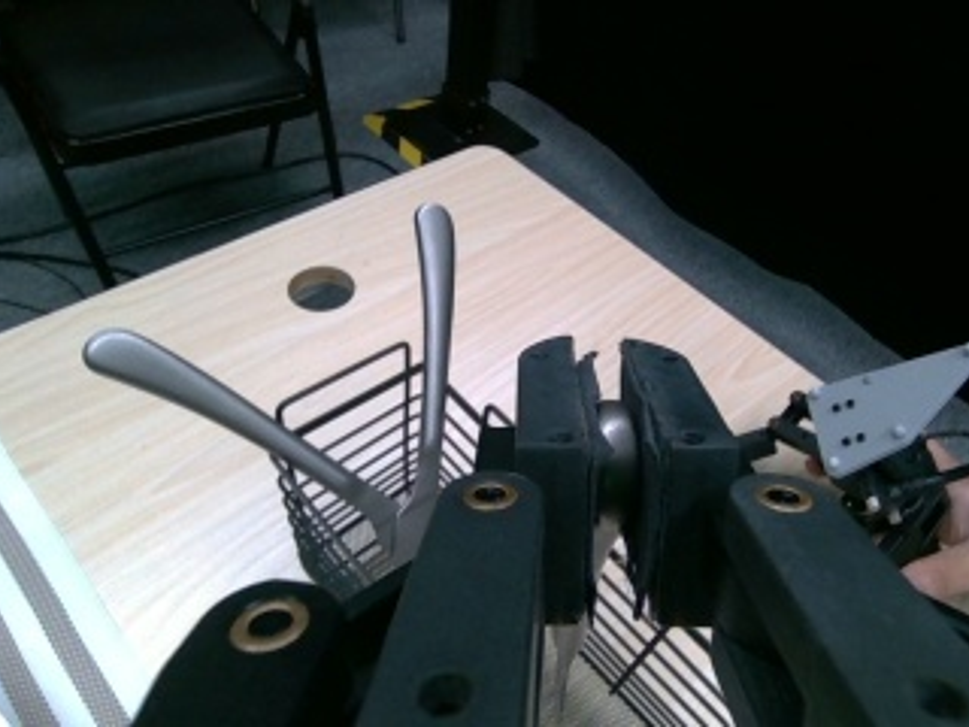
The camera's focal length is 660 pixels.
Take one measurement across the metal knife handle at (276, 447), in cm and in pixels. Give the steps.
Real span ≈ 13.1 cm
Edge pixels: (93, 337), (391, 517)
Span in the image = √((391 - 93)² + (517 - 337)²) = 348 px
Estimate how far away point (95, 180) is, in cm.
145.1
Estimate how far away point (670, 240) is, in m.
1.51
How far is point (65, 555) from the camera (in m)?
0.35
